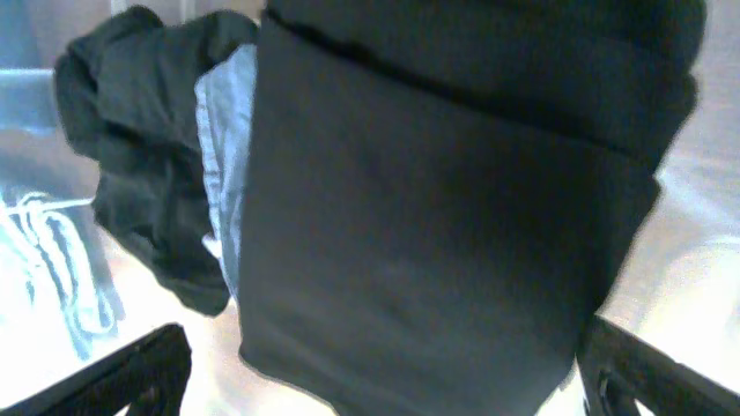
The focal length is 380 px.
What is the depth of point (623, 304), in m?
0.19
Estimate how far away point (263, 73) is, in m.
0.14
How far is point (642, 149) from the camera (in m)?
0.11
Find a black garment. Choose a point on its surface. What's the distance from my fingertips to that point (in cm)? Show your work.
Where the fingertips would meet: at (365, 344), depth ≈ 9.5 cm
Black garment: at (468, 120), depth ≈ 11.3 cm
Forward = object depth - fingertip depth = 11.3 - 9.5 = 1.8 cm
Right of the fingertips ≈ 3.1 cm
Down from the fingertips ≈ -6.1 cm
Distance = √(forward² + right² + down²) = √(1.8² + 3.1² + (-6.1)²) = 7.1 cm
